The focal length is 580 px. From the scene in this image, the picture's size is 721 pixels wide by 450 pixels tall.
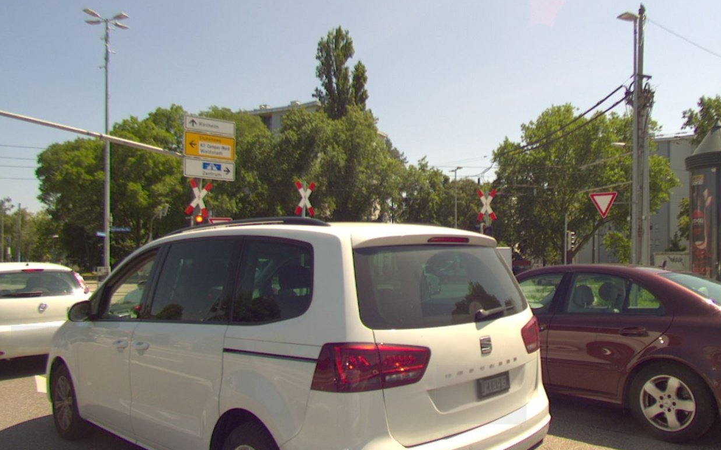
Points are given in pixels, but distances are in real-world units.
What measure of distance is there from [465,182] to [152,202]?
30.7m

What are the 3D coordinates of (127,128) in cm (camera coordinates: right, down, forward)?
(-2369, -953, 6336)

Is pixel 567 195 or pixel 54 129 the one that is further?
pixel 567 195

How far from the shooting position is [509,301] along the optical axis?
10.6 ft

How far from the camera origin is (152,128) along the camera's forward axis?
6288 centimetres

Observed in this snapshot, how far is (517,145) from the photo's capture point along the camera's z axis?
67486 mm

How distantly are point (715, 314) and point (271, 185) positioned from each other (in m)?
51.5

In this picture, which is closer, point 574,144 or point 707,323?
point 707,323

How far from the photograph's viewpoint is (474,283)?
3049 millimetres

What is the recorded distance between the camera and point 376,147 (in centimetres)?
6008

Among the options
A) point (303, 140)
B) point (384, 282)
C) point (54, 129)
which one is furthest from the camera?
point (303, 140)

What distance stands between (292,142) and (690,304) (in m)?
50.8

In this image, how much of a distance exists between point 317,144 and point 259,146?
5703 mm

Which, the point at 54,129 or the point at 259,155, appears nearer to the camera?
the point at 54,129

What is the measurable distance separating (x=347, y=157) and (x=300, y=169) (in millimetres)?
4649

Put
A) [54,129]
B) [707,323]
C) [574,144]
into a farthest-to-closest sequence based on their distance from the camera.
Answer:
[574,144] > [54,129] > [707,323]

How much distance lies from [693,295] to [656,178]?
61.5 meters

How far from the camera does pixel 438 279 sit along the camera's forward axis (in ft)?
9.37

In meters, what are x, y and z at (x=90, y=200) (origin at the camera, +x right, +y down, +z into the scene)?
(-31.21, -2.70, 71.89)

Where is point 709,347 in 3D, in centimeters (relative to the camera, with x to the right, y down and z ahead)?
(268, 91, 420)

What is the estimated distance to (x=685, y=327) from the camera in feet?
14.4

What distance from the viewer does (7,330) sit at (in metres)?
7.87

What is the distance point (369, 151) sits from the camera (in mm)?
59683
